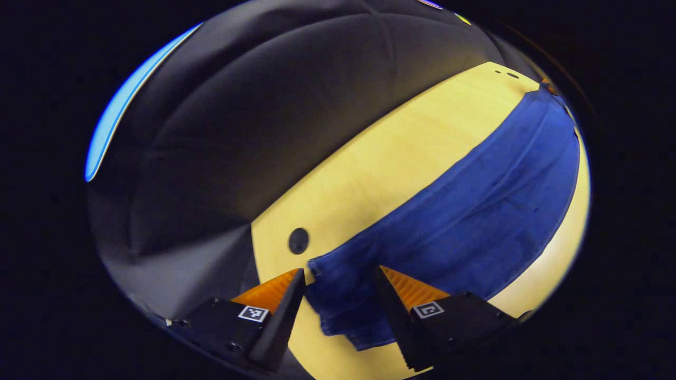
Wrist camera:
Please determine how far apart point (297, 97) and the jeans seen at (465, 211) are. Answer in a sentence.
It's about 11.4 inches.
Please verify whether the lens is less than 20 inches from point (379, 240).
yes
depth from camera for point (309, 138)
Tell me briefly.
Around 10.9 inches.
